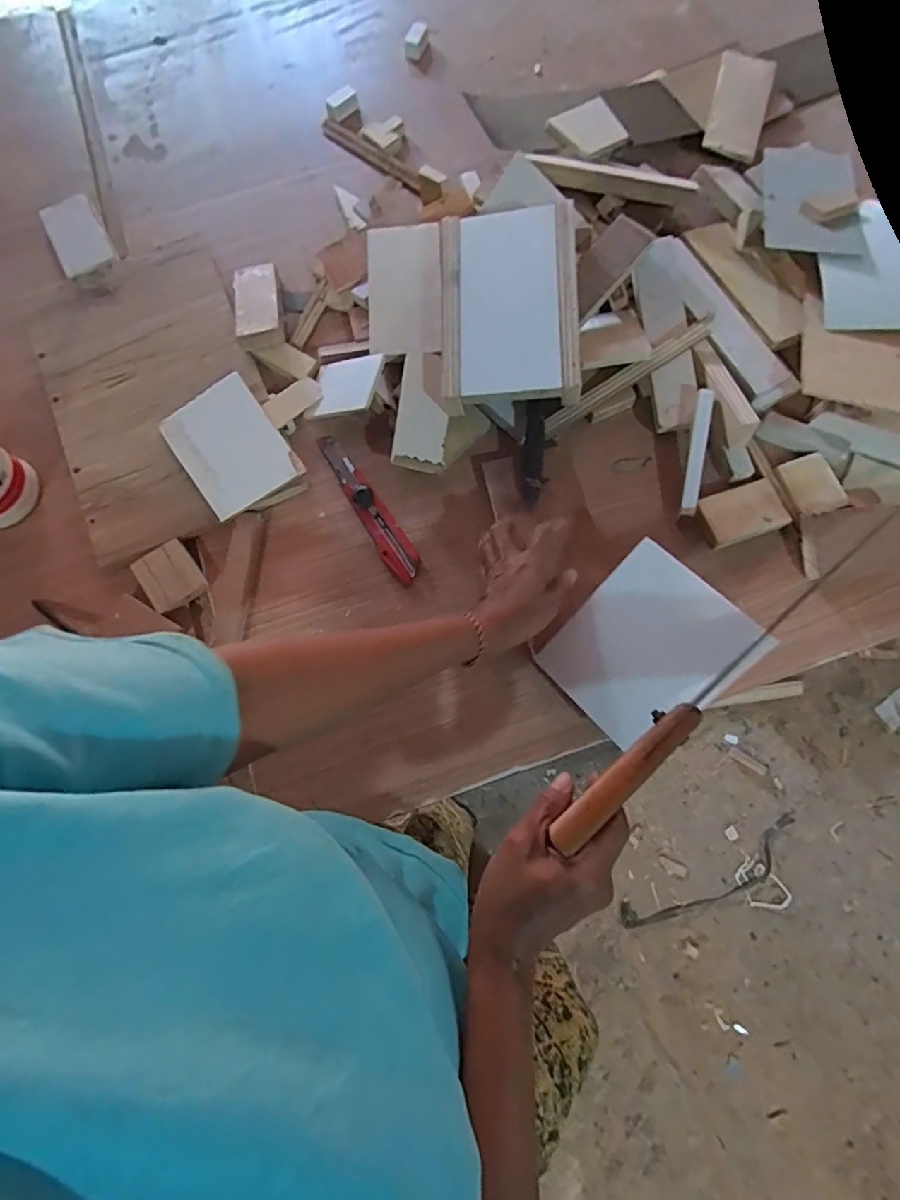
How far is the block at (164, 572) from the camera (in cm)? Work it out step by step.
Endpoints: (153, 550), (187, 607)
Real span ≈ 6.7 cm
Apparent span = √((187 − 153)² + (607 − 550)²) = 66 px
Focal length ≈ 560 px
Depth = focal length × real span ÷ apparent span = 560 × 6.7 ÷ 66 = 56.8 cm
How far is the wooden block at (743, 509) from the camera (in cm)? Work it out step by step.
Endpoints: (702, 526), (781, 500)
Real span ≈ 8.4 cm
Apparent span = √((781 − 702)² + (526 − 500)²) = 83 px
Depth = focal length × real span ÷ apparent span = 560 × 8.4 ÷ 83 = 56.7 cm
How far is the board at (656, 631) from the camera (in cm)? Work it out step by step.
Endpoints: (589, 719), (717, 591)
Real span ≈ 15.4 cm
Apparent span = √((717 − 589)² + (719 − 591)²) = 181 px
Depth = focal length × real span ÷ apparent span = 560 × 15.4 ÷ 181 = 47.6 cm
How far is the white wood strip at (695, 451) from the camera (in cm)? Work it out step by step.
Endpoints: (706, 388), (686, 515)
Real span ≈ 12.8 cm
Apparent span = √((706 − 686)² + (515 − 388)²) = 129 px
Depth = focal length × real span ÷ apparent span = 560 × 12.8 ÷ 129 = 55.6 cm
